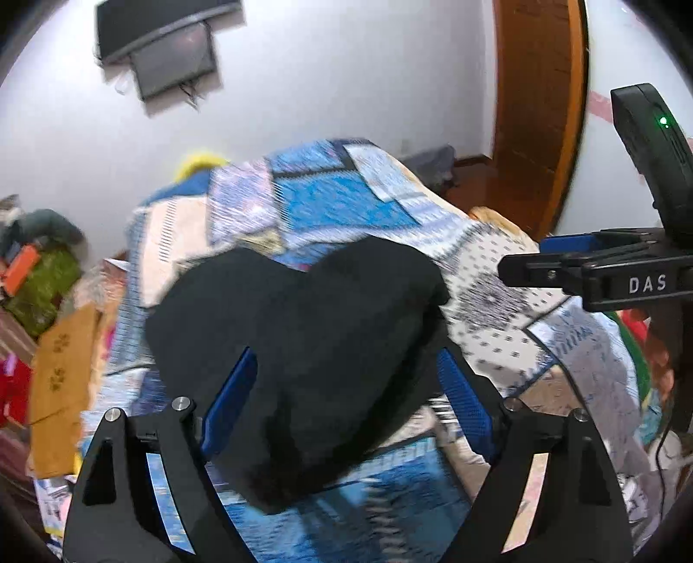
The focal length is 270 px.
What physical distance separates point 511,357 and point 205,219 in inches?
24.53

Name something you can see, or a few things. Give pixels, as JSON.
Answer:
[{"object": "bulky black fabric garment", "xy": [302, 346]}]

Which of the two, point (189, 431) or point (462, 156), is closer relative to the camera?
point (189, 431)

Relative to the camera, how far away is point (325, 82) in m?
1.137

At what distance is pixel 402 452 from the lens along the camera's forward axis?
19.0 cm

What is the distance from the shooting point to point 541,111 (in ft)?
3.830

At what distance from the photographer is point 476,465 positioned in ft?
0.529

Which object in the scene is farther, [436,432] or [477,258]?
[477,258]

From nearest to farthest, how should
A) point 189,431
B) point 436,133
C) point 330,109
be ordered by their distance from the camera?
point 189,431
point 330,109
point 436,133

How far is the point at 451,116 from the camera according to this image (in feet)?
5.153

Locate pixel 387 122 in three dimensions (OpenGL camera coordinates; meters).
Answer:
(0.256, 0.984, -1.445)

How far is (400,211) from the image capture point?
0.552m

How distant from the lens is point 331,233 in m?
0.431

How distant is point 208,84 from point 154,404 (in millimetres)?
1342

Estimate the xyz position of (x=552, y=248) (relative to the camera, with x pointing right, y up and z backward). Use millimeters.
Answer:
(180, 27, -180)

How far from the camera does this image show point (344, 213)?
0.556m

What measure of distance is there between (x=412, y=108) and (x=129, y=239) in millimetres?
1682

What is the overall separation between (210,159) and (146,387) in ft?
4.044
